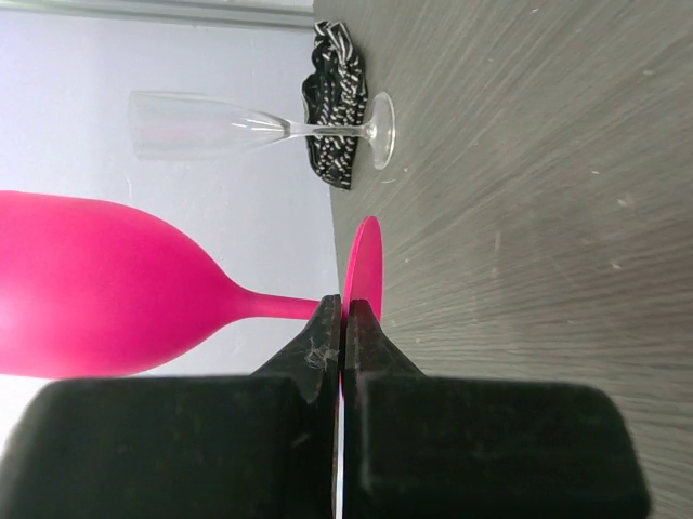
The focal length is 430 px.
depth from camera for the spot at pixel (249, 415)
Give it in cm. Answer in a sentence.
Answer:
Along the camera's viewing axis, the spot at pixel (249, 415) is 3.3 centimeters out.
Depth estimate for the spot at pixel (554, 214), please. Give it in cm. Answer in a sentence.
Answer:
Looking through the camera, the spot at pixel (554, 214) is about 18.2 centimeters away.
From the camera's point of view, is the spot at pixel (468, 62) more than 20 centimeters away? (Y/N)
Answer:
Y.
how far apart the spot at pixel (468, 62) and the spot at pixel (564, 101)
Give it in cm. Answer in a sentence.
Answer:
Between the spot at pixel (468, 62) and the spot at pixel (564, 101), the distance is 8.7 centimeters.
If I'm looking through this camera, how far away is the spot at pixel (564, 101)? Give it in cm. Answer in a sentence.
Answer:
From the viewpoint of this photo, the spot at pixel (564, 101) is 17.2 centimeters away.
